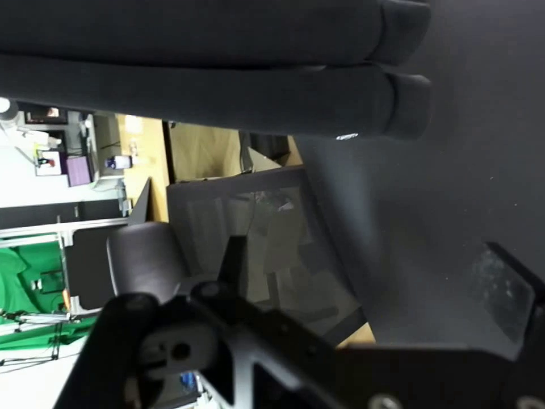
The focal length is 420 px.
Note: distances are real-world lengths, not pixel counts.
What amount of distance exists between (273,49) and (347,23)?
72 mm

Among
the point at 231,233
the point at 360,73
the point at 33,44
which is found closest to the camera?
the point at 33,44

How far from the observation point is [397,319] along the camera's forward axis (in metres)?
0.721

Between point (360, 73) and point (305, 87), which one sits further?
point (360, 73)

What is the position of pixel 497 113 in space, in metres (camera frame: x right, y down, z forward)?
(0.285, -0.115, 0.521)

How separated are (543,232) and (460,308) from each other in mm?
172

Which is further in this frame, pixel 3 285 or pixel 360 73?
pixel 3 285

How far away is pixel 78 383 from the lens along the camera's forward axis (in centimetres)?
8.3

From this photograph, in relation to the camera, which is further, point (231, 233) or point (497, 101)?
point (231, 233)

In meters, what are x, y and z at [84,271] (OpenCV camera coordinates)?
(-0.971, 0.349, 2.185)

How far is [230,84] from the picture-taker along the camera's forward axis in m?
0.357

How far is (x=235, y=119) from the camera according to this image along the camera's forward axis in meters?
0.365

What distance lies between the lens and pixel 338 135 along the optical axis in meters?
0.421

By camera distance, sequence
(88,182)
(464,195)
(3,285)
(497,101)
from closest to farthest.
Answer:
(497,101), (464,195), (3,285), (88,182)

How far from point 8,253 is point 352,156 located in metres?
2.774

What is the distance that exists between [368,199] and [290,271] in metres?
0.233

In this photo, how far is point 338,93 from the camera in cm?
39.9

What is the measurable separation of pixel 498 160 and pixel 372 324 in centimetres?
39.6

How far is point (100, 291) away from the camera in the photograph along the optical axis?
2174 millimetres

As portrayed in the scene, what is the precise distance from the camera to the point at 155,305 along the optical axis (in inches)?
4.30

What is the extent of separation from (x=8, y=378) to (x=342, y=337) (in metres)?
2.412

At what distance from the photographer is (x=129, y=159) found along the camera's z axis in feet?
6.491

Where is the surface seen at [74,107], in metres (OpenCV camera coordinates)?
(-0.145, -0.071, 0.309)
